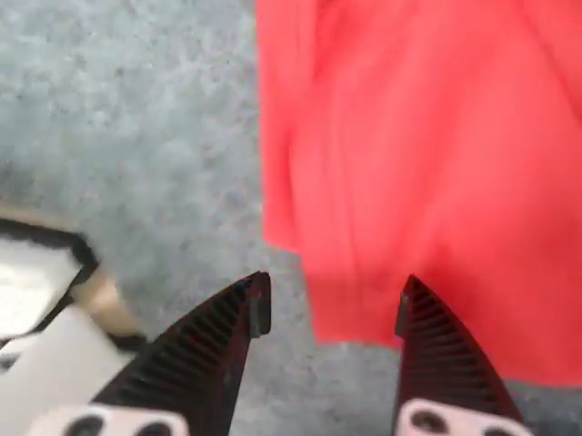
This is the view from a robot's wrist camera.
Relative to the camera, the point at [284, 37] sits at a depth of 113mm.
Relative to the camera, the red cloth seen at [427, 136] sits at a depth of 122mm.
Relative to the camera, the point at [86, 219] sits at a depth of 150mm.
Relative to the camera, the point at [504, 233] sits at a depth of 128mm.
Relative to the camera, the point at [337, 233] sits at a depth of 139mm.
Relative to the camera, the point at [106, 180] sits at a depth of 141mm.
